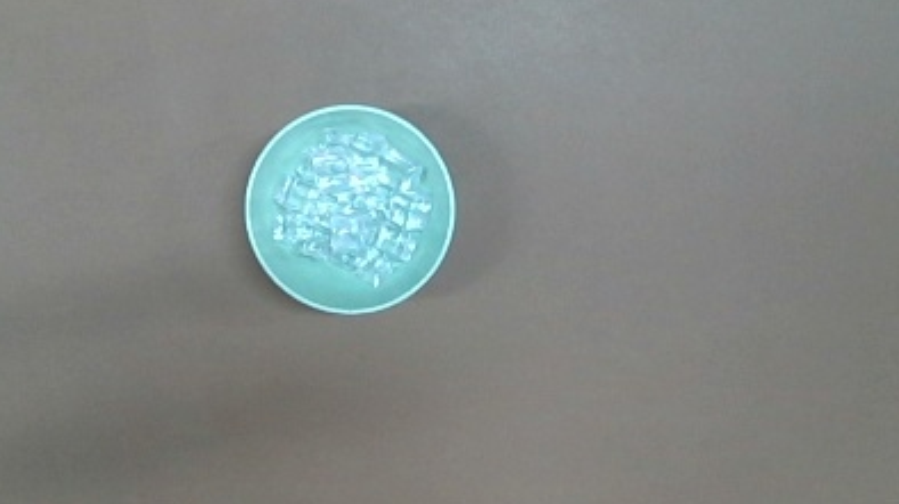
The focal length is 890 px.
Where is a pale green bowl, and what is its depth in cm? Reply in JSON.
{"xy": [313, 281], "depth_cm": 59.4}
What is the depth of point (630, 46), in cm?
60.1
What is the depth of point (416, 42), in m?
0.598
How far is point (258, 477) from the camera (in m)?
0.652
